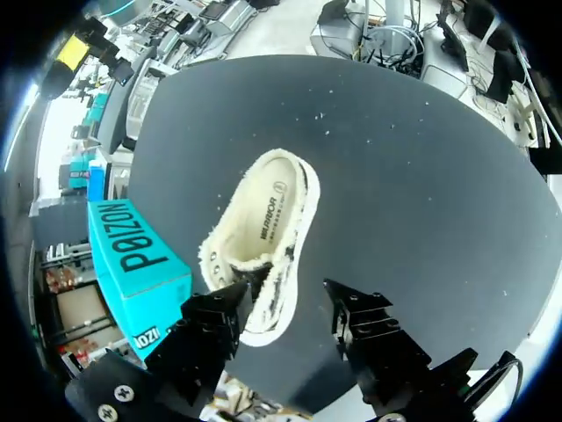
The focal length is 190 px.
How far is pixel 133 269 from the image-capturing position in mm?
231

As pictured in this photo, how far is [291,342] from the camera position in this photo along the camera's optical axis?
0.244 metres

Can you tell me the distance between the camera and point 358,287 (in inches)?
7.87

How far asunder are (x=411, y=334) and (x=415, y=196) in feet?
0.610

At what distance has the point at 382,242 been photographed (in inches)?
7.33

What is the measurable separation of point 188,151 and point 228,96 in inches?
4.91

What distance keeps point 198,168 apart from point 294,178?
192 millimetres

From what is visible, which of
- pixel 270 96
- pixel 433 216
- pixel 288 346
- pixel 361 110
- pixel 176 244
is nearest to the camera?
pixel 433 216

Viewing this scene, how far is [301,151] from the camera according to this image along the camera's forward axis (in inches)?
8.41

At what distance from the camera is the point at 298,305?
0.764 ft

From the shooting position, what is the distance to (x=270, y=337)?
0.690 feet

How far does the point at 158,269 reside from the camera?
268 millimetres

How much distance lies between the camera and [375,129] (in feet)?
0.581

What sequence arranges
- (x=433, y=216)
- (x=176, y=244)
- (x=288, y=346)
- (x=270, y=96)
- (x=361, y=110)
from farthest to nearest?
(x=176, y=244)
(x=288, y=346)
(x=270, y=96)
(x=361, y=110)
(x=433, y=216)

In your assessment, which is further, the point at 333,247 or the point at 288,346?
the point at 288,346

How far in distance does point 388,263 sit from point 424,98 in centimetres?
20.8

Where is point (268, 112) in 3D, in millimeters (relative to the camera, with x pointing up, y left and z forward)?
(141, 25, 226)

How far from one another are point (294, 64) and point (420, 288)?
34.5cm

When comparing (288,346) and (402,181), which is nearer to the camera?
(402,181)

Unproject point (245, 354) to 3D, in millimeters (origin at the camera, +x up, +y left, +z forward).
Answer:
(-276, 82, 289)

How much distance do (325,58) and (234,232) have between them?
0.262 m

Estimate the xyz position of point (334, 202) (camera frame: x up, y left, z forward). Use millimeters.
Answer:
(15, -54, 204)
